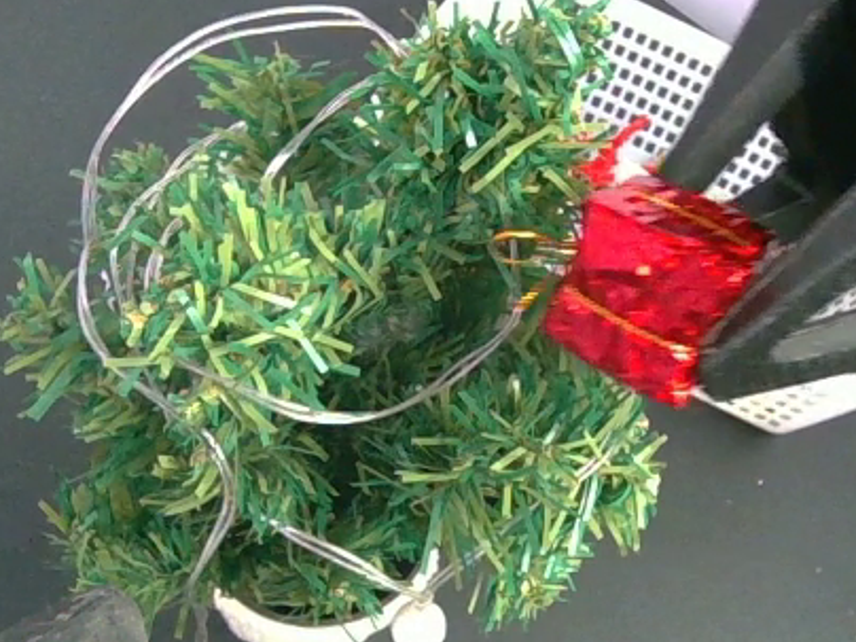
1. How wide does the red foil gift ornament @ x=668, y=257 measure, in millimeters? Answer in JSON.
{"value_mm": 31}
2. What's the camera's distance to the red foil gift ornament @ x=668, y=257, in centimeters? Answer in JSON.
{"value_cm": 15.9}
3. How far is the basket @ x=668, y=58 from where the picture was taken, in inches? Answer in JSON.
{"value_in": 23.6}
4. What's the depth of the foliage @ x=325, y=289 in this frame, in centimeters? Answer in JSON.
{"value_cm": 19.0}
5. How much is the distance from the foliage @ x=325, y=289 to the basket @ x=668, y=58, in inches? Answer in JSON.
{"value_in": 18.8}
